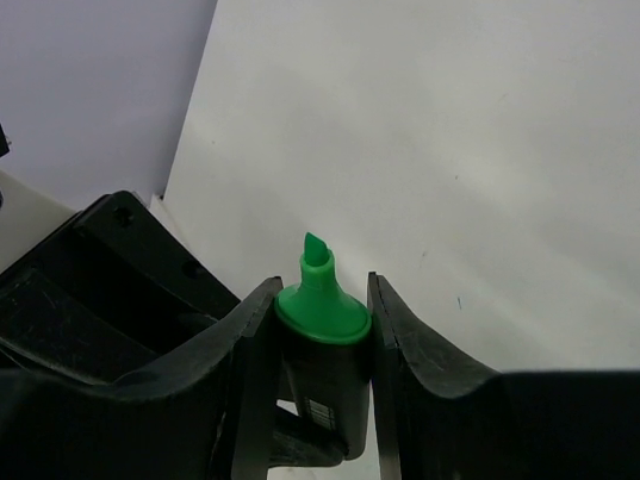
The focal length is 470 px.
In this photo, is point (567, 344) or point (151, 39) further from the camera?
point (151, 39)

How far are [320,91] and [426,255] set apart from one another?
0.170m

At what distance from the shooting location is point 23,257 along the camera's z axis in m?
0.162

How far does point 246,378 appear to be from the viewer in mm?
74

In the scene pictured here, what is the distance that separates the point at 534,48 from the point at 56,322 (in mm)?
234

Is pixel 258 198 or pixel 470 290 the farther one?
pixel 258 198

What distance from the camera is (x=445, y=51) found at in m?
0.269

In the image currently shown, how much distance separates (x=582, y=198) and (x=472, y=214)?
5.8 centimetres

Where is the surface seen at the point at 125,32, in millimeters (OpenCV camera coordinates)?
(-224, -239, 544)

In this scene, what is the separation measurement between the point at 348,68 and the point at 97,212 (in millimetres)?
228

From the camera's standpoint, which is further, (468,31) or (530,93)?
(468,31)

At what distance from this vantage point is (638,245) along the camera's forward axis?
18.2 cm

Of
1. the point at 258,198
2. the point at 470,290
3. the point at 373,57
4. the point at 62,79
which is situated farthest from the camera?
the point at 62,79

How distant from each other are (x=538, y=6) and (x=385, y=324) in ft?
0.649

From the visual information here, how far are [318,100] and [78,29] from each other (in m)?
0.330

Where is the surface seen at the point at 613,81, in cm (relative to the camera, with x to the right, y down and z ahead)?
(12.6, -6.8, 19.3)

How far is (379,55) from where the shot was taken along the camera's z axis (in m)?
0.314

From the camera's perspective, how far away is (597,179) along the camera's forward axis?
0.196 meters

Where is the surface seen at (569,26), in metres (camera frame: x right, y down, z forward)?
(0.116, -0.099, 0.209)

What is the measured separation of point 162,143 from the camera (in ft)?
2.104

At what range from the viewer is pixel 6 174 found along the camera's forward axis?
0.567 feet

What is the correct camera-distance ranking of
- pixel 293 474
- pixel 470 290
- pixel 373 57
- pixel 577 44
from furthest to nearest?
pixel 373 57, pixel 470 290, pixel 577 44, pixel 293 474

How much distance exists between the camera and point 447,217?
0.261 meters
